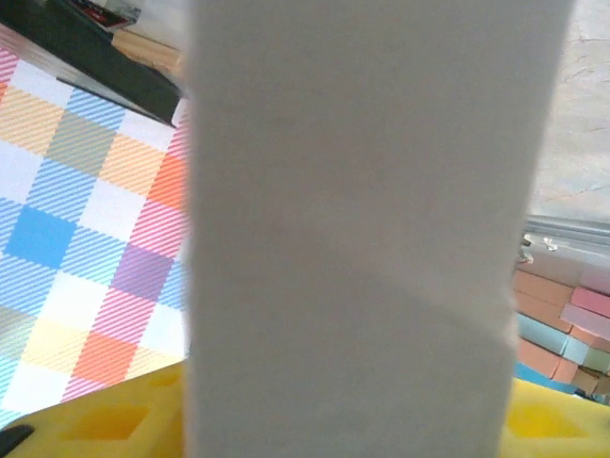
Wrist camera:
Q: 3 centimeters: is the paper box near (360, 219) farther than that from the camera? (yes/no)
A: Yes.
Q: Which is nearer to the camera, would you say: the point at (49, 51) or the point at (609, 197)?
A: The point at (609, 197).
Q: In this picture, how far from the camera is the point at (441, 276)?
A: 5.7 centimeters.
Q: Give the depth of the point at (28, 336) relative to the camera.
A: 73.4 centimeters.
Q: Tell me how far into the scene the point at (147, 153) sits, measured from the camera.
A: 74.6 centimeters.
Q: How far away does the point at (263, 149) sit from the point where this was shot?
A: 5.2 centimeters.
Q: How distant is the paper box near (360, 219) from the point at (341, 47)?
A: 2.1 centimeters.
